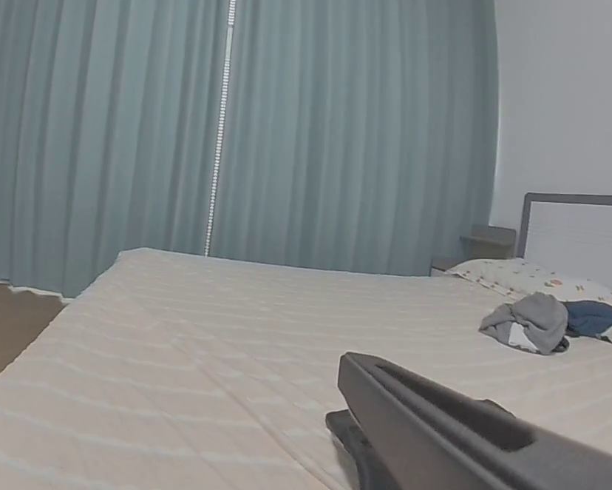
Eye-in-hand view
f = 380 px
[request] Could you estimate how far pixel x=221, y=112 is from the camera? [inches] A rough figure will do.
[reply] 72 inches
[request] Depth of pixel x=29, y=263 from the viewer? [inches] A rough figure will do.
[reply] 65 inches
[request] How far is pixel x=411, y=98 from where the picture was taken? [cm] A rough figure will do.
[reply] 212 centimeters
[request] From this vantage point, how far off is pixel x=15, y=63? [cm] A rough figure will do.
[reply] 146 centimeters
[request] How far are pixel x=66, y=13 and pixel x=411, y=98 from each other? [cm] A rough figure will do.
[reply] 196 centimeters
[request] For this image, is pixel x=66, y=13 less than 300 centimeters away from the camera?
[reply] yes
